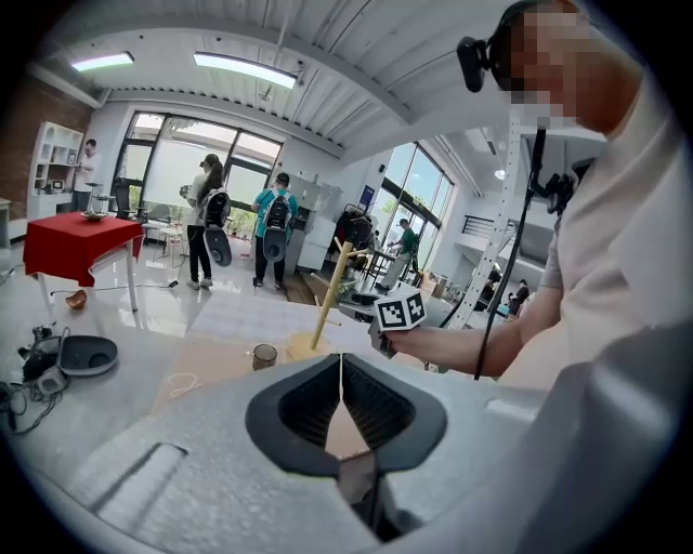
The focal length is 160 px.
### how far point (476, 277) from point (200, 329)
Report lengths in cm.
92.6 cm

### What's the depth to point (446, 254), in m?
5.206 m

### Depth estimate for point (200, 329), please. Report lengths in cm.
35.9 cm

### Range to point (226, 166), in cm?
238.5 cm

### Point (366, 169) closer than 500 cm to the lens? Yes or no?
yes

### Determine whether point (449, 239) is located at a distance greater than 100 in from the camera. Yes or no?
yes

